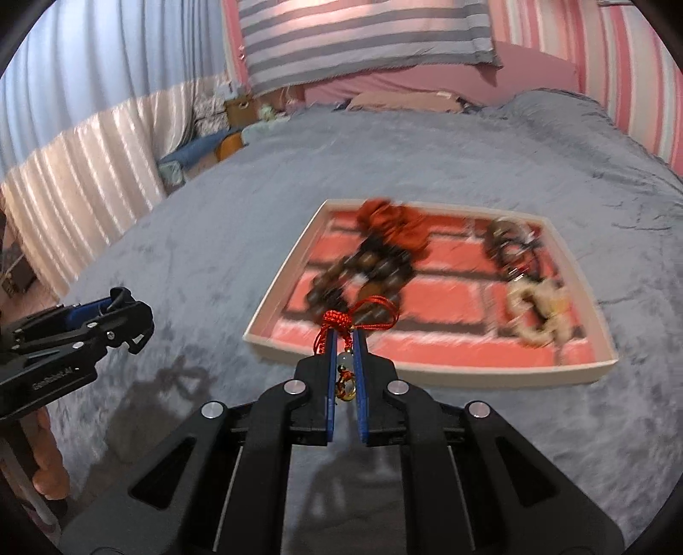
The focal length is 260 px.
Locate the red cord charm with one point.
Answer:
[341,318]

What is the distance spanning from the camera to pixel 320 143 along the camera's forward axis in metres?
0.767

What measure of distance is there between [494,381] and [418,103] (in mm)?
1512

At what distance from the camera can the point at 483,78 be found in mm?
1158

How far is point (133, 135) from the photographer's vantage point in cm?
101.8

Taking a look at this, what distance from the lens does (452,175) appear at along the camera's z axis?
0.481m

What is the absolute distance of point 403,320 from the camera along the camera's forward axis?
238 millimetres

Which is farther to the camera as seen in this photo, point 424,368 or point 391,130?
point 391,130

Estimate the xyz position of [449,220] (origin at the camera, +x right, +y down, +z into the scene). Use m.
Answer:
(0.150, -0.071, 0.340)

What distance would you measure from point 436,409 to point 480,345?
17.4cm

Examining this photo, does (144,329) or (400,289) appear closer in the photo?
(144,329)

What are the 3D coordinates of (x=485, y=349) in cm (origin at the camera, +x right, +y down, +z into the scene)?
(12.7, 6.9, 20.1)

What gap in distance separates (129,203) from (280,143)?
1.030 m

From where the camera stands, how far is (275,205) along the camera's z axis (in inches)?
18.00

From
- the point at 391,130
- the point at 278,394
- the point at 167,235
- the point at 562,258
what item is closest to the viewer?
the point at 278,394

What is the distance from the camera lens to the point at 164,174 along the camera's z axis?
4.373 ft

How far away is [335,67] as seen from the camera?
1373 millimetres
